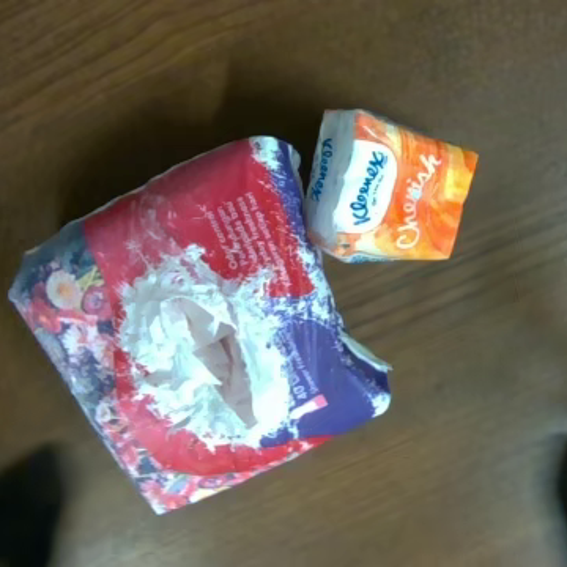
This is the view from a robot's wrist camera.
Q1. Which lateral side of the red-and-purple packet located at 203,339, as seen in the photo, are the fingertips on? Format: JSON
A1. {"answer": "right"}

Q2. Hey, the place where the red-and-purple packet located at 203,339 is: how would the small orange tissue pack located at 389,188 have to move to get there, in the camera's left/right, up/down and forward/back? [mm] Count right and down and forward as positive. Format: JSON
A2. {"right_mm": -72, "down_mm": 59, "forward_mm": -11}

